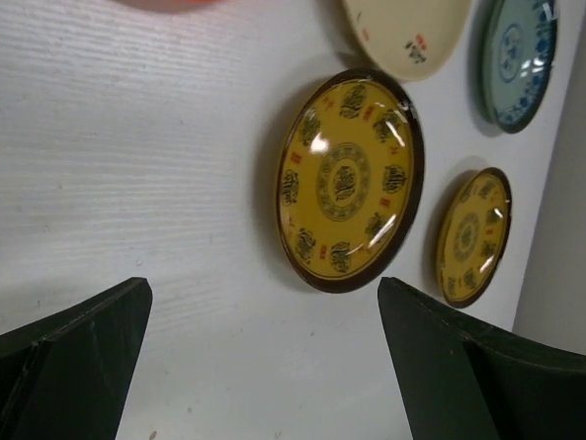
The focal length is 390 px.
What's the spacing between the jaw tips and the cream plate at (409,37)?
~23.0 centimetres.
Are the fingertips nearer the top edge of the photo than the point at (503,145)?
No.
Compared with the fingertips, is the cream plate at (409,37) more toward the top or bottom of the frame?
Top.
